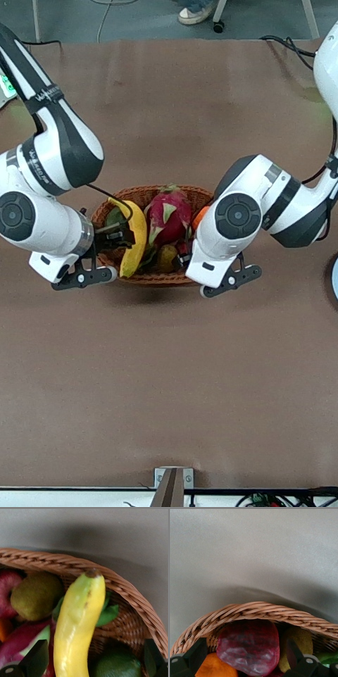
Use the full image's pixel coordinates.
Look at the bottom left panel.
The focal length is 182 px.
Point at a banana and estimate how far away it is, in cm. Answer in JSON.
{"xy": [78, 631], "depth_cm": 18.0}
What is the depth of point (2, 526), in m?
0.286
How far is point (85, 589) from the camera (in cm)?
16.5
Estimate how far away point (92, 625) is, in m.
0.187
